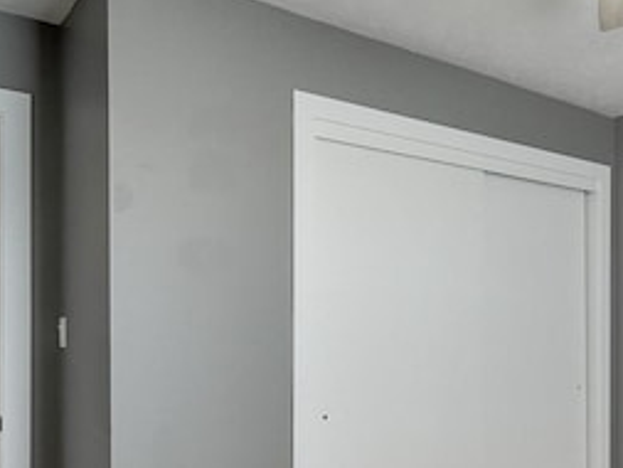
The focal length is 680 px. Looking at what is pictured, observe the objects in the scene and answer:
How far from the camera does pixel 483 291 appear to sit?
319 cm

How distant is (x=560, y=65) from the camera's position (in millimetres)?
2994

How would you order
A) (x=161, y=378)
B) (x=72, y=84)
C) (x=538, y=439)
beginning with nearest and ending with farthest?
1. (x=161, y=378)
2. (x=72, y=84)
3. (x=538, y=439)

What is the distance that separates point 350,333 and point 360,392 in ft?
0.82

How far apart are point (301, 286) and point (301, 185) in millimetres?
386

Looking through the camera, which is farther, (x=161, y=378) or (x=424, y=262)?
(x=424, y=262)

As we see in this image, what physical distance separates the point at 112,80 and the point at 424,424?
1.80m

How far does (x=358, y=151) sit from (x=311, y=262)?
526mm

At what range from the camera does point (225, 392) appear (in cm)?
248

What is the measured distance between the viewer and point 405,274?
2942 millimetres

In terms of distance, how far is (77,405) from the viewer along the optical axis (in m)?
2.64

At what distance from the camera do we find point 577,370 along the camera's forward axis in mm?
3533

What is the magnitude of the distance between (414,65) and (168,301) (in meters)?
1.47

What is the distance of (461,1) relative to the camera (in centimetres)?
251

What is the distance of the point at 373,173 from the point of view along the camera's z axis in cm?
291

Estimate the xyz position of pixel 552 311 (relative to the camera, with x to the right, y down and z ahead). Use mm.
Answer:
(1310, 418, 3477)

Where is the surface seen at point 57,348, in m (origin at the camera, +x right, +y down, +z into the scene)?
(-0.94, 0.46, 2.89)

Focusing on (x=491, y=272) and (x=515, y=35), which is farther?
(x=491, y=272)

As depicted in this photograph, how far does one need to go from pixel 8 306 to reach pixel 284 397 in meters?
1.12

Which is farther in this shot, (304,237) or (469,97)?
(469,97)

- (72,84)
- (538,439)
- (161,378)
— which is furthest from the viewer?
(538,439)

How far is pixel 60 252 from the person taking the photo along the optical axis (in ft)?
9.62

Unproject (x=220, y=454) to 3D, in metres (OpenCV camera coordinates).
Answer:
(-0.30, 0.78, 2.45)
